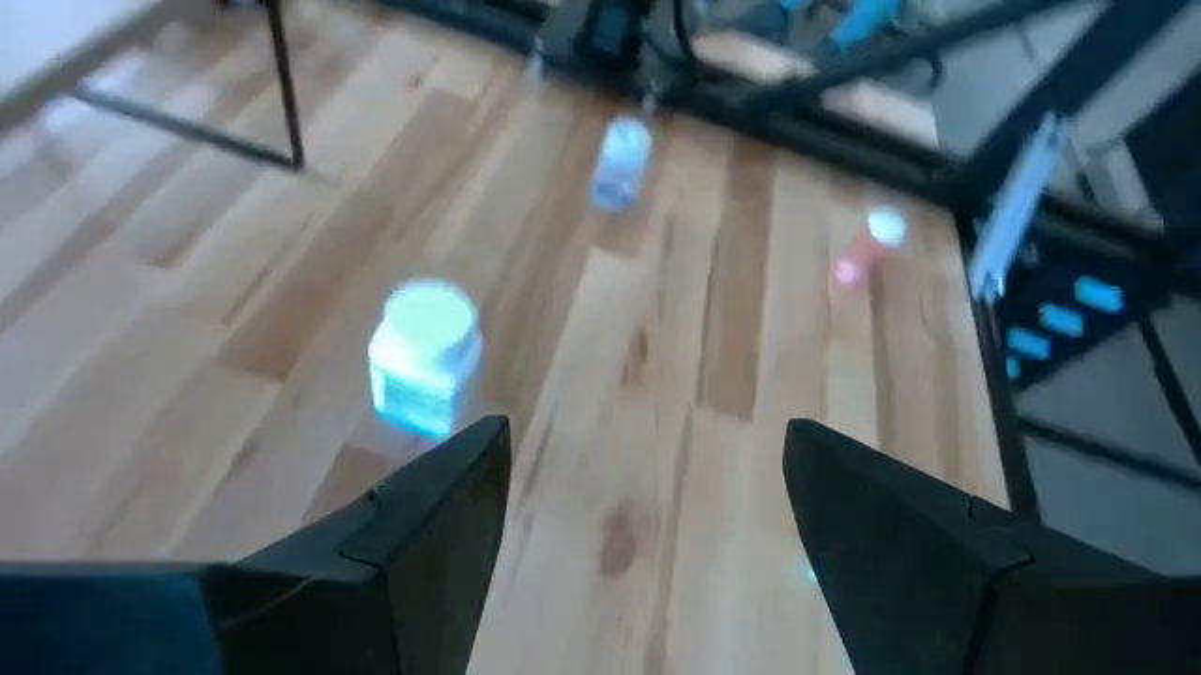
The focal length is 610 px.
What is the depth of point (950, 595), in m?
0.065
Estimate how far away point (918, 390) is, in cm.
43.0
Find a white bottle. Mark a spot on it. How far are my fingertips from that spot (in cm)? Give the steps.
Where the fingertips would meet: pixel (660, 448), depth ≈ 11.0 cm
White bottle: pixel (425, 357), depth ≈ 26.7 cm
Forward = object depth - fingertip depth = 26.7 - 11.0 = 15.7 cm
Right of the fingertips ≈ -8.9 cm
Down from the fingertips ≈ -1.3 cm
Total distance = sqrt(forward^2 + right^2 + down^2) = sqrt(15.7^2 + (-8.9)^2 + (-1.3)^2) = 18.1 cm
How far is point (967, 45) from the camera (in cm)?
45.7
